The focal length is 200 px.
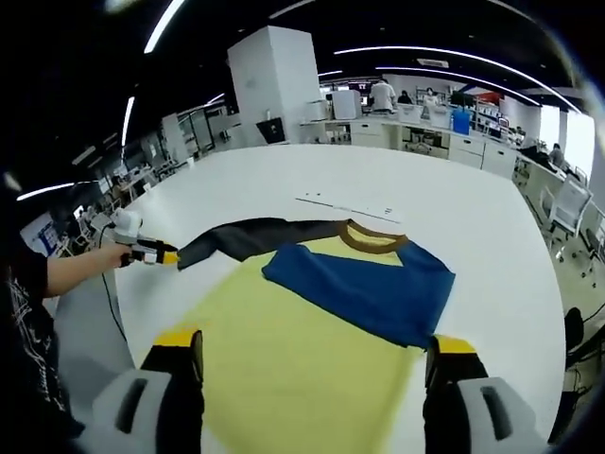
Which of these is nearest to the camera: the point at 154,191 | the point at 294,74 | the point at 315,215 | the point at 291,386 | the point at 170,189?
the point at 291,386

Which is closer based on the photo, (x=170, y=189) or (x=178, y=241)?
(x=178, y=241)

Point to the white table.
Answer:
[492,255]

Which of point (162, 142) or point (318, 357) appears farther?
point (162, 142)

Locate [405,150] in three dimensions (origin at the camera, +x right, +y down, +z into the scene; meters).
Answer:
(1.808, -1.789, 3.270)

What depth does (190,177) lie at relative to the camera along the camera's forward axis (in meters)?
1.094

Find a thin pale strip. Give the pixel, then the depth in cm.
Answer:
[342, 208], 47.6 cm

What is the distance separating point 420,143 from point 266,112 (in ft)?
10.421

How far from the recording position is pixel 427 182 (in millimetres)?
541

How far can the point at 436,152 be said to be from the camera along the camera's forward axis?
10.292 ft

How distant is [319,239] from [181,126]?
6.978 metres

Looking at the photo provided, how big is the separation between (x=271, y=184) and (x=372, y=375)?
636mm

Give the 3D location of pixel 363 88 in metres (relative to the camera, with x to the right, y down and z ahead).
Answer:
(1.295, -3.880, 3.772)

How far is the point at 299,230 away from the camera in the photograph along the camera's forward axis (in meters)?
0.427

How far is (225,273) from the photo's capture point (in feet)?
1.174

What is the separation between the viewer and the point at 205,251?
424 mm

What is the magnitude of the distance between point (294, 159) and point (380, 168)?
1.390 feet

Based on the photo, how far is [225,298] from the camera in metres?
0.310

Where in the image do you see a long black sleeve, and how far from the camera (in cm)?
(255, 236), 42.9 cm

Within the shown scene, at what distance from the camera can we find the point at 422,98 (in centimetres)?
431.1
